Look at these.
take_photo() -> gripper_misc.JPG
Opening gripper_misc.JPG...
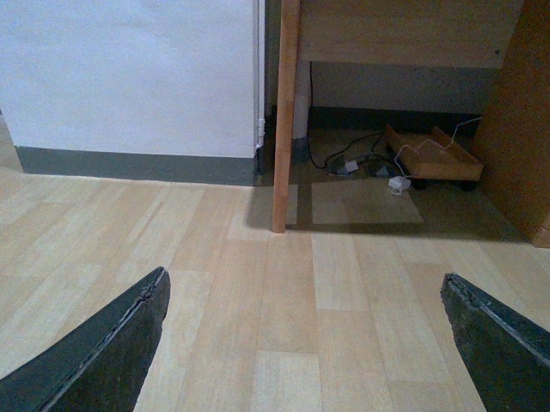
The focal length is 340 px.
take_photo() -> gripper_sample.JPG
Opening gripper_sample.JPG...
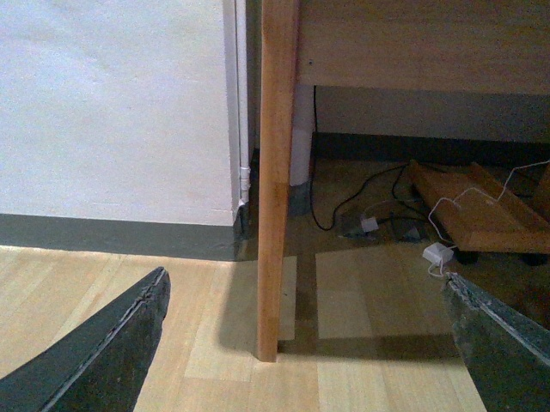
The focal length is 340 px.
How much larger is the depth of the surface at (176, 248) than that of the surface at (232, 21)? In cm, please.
about 24.8 cm
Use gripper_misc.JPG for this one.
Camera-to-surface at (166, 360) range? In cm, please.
about 64.7 cm
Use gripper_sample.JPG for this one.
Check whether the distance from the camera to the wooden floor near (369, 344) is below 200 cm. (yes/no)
yes
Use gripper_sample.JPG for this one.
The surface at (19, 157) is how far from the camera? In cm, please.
about 76.7 cm
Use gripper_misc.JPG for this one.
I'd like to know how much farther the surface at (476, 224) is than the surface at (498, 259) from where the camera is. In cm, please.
about 15.6 cm
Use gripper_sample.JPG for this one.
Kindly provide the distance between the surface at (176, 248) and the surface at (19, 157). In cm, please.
about 40.9 cm
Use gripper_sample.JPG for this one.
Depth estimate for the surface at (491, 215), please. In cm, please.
about 103.4 cm
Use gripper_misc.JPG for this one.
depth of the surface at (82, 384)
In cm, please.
about 6.3 cm
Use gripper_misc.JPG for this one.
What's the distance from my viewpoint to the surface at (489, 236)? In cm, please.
about 102.8 cm
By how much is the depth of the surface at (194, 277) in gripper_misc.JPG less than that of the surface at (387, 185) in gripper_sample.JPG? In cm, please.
53.2 cm
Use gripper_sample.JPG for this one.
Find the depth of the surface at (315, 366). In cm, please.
about 66.7 cm
